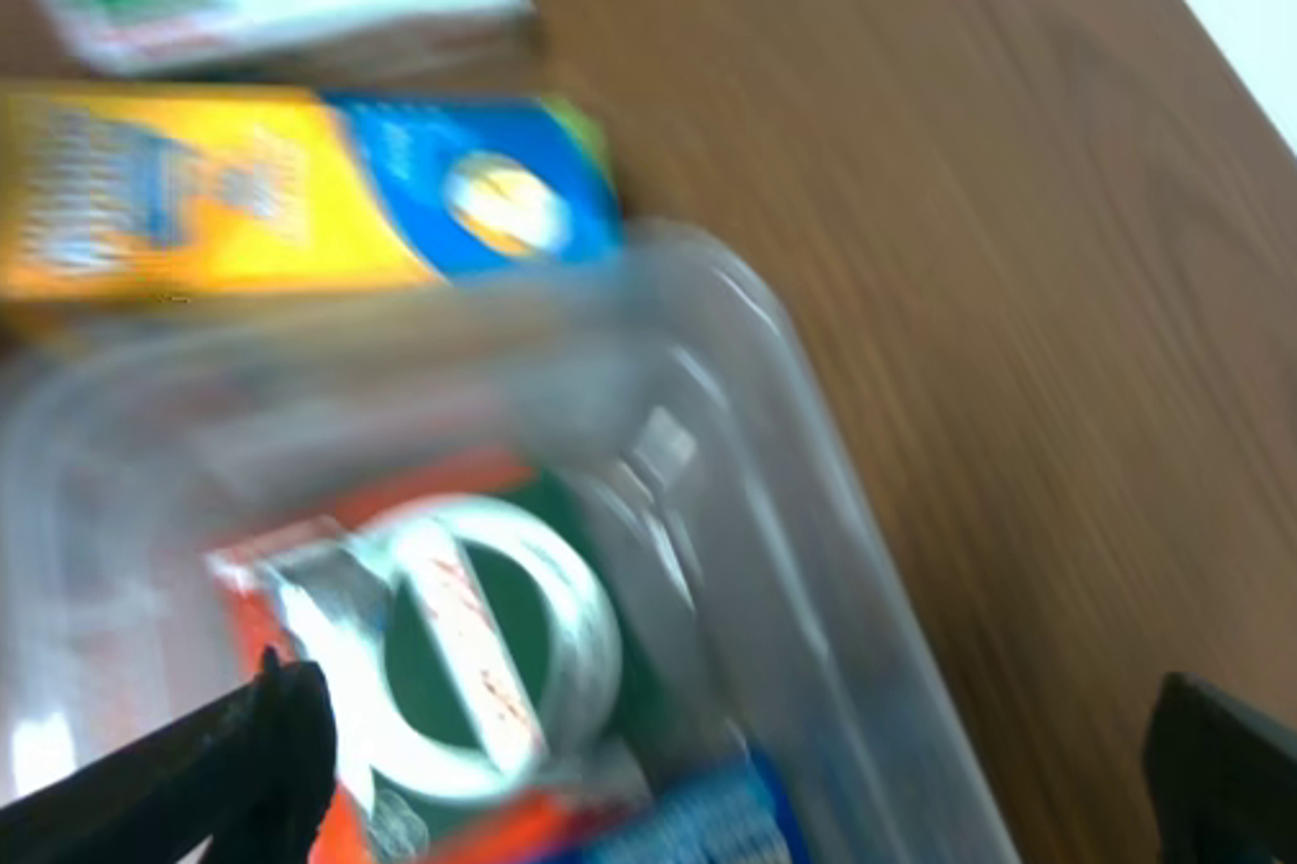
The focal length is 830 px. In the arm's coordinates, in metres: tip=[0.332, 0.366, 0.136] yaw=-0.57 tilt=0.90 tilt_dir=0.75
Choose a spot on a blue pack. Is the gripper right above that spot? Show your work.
Blue pack: pixel (698, 849)
Spot straight below the gripper: (597, 774)
Gap right in the image ~ 0.023 m
Gap up in the image ~ -0.016 m
Image right, in the arm's axes = (cos(yaw), sin(yaw)) = (cos(-0.57), sin(-0.57)) = (0.842, -0.540)
Image up, in the arm's axes = (-sin(yaw), cos(yaw)) = (0.540, 0.842)
Move = gap right * image right + gap up * image up = 0.023 * (0.842, -0.540) + (-0.016) * (0.540, 0.842) = (0.011, -0.026) m
Target = tip + move = (0.332, 0.366) + (0.011, -0.026) = (0.343, 0.340) m
Length of the move = sqrt(0.011**2 + (-0.026)**2) = 0.028 m
Lined up (within 0.02 m)? 0.028 >= 0.02, so no
